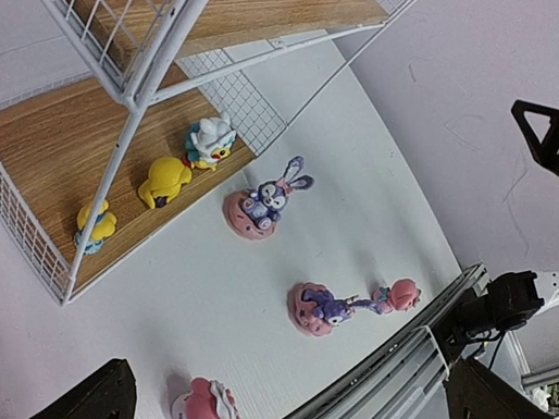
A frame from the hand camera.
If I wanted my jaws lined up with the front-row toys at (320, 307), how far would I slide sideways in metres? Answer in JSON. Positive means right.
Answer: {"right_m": 0.029}
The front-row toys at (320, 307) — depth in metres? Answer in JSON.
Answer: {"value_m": 0.383}
